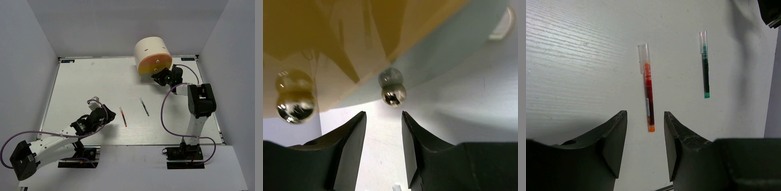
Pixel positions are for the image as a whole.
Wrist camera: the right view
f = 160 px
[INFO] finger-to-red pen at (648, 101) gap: 0.101 metres
